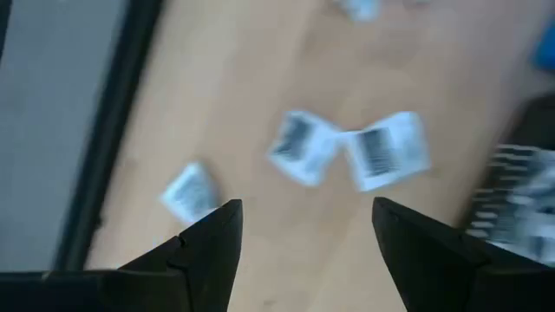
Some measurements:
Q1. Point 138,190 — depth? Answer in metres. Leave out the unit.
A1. 0.249

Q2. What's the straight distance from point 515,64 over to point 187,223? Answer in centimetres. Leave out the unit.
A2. 28.0

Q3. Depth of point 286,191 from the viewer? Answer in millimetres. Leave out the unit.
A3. 233

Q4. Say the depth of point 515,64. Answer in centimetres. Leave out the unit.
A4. 19.8

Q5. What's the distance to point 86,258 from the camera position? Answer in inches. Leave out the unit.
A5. 10.5

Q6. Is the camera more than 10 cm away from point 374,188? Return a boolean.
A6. true

